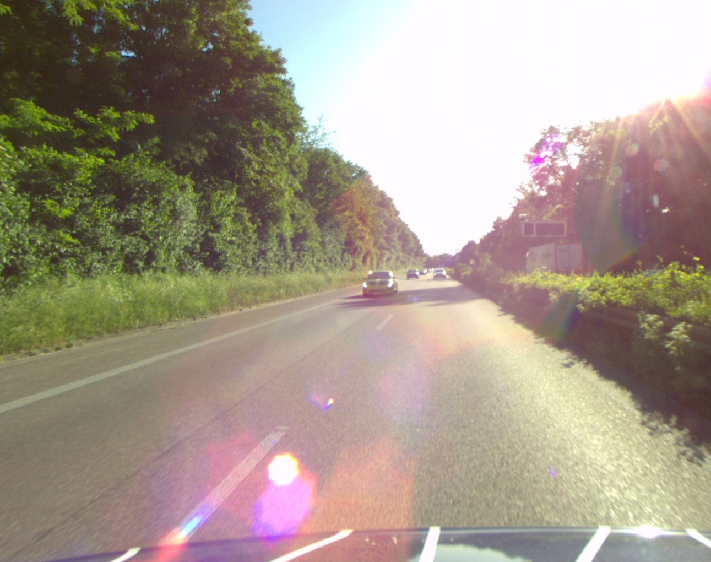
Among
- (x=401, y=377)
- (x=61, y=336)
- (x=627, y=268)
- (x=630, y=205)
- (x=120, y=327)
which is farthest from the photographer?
(x=630, y=205)

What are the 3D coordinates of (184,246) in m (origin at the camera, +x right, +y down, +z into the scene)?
(-7.79, -1.66, 25.48)

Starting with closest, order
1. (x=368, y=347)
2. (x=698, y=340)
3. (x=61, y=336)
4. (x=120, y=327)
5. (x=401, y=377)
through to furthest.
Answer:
(x=698, y=340)
(x=401, y=377)
(x=368, y=347)
(x=61, y=336)
(x=120, y=327)

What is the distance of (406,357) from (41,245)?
43.6 feet

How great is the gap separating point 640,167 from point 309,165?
36081 mm

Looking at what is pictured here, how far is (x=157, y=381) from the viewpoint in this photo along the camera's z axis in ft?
27.6

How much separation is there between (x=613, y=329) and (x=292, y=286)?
2282cm

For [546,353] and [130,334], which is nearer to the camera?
[546,353]

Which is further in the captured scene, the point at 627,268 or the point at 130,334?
the point at 627,268

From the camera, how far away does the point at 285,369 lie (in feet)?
29.1

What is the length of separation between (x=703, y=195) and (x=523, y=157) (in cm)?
3570

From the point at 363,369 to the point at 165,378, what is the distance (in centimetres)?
320

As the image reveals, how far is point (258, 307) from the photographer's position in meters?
23.8

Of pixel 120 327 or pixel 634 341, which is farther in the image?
pixel 120 327

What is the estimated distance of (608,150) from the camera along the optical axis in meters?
72.2

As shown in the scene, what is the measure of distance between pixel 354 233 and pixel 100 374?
59.0 m

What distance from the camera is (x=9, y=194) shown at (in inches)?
657

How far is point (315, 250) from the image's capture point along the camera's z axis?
1946 inches

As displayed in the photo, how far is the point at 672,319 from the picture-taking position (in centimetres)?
631

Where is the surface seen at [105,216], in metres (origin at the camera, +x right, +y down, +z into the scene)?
(-9.09, -2.44, 20.62)

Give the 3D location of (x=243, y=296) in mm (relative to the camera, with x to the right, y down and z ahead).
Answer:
(-4467, 645, 22233)

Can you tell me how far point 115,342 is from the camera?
1391 centimetres

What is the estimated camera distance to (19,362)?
11033mm
